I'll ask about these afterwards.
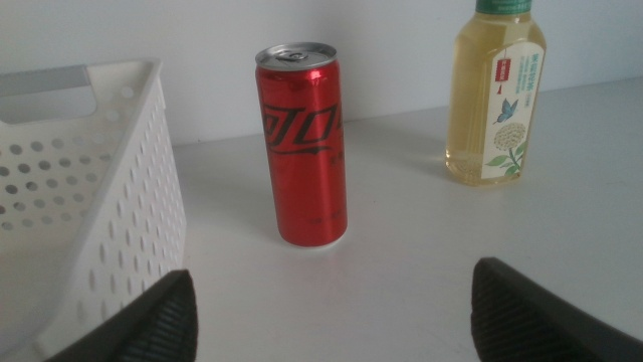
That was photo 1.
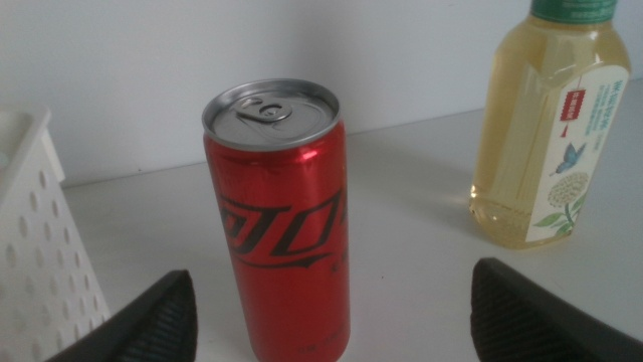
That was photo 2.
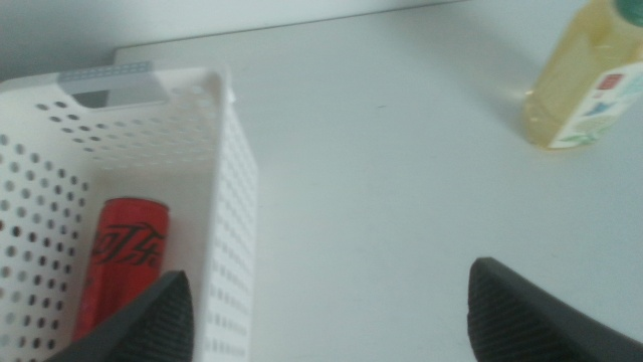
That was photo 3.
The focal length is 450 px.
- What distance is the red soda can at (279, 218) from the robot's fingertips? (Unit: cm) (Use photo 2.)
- Approx. 6 cm
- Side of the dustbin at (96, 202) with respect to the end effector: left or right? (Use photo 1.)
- Left
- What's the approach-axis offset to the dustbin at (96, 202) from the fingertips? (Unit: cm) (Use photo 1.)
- Approx. 6 cm
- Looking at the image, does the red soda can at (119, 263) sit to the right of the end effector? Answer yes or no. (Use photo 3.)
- No
